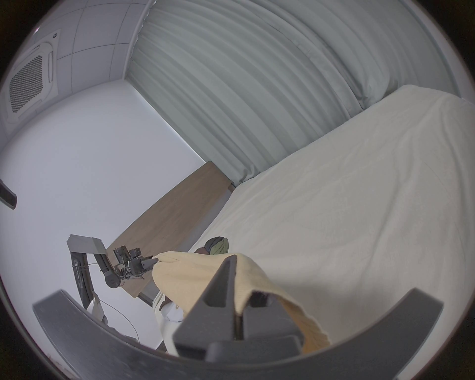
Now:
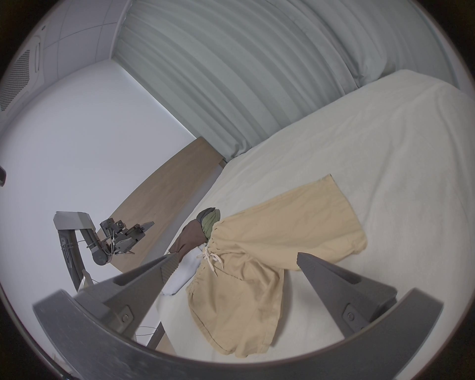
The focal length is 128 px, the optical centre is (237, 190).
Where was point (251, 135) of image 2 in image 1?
[259, 161]
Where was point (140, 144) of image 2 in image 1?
[151, 167]
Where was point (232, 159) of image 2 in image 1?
[241, 184]
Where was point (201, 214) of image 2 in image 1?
[210, 242]
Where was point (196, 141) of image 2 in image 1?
[206, 165]
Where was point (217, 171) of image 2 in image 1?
[226, 196]
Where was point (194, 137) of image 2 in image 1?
[204, 161]
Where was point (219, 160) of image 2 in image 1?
[228, 185]
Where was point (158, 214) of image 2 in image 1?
[166, 238]
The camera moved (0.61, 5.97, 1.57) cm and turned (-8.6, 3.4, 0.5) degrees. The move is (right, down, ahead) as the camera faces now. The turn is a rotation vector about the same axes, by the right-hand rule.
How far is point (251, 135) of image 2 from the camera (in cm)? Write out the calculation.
Same point in image 1: (259, 161)
Lens distortion: small
Without the rotation = (259, 161) rotated by (8.6, -3.4, -0.5) degrees = (252, 140)
Parallax in y = 140 - 135 = 5 px, too small to triangulate
Depth ≈ 125.0 cm
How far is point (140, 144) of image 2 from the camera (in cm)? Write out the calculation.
Same point in image 1: (151, 167)
Lens distortion: too large to triangulate
Depth ≈ 103.4 cm
